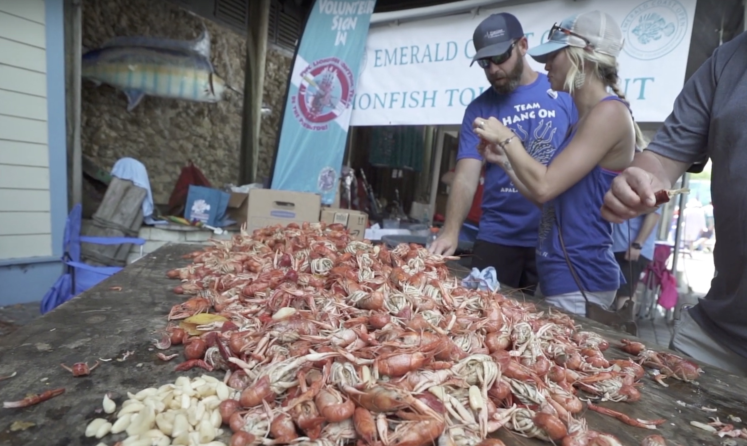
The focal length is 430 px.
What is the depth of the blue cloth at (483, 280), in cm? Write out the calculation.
Edges: (462, 281), (499, 286)
True size ≈ 21.1 cm
Size in the image = √((499 − 462)² + (286 − 281)²) = 37 px
Distance from the camera = focal length × true size / size in the image = 430 × 21.1 / 37 = 245.2 cm
